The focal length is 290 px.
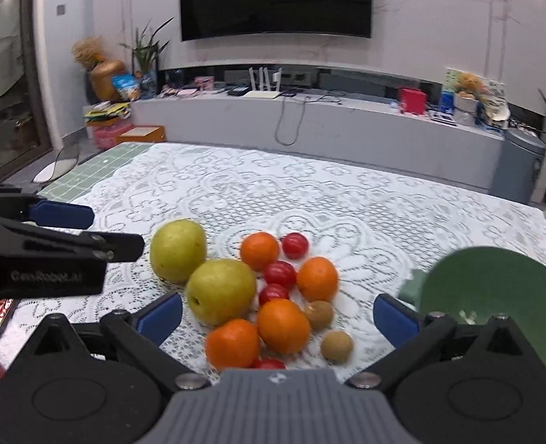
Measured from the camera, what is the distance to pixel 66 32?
5.694 ft

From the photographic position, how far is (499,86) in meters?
1.21

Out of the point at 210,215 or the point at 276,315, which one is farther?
the point at 210,215

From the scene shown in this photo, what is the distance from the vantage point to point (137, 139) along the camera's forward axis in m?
1.78

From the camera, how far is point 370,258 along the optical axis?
34.5 centimetres

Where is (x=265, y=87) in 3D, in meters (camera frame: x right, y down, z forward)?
(-0.049, -0.831, 1.719)

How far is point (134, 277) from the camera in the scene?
0.32m

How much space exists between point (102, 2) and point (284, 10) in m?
1.70

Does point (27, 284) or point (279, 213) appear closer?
point (27, 284)

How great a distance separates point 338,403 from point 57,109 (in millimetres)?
2960

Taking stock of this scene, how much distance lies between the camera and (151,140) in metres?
1.83

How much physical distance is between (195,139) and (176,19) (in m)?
0.92

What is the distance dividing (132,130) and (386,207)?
2.02 metres

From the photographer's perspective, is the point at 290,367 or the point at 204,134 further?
the point at 204,134

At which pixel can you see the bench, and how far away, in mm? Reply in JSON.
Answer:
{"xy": [323, 195], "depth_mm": 469}

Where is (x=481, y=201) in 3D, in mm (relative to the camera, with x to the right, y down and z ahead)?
(389, -39, 456)

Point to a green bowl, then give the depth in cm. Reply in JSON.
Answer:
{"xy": [521, 315], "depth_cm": 21.4}

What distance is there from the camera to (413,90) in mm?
1439

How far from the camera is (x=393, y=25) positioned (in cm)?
129.8
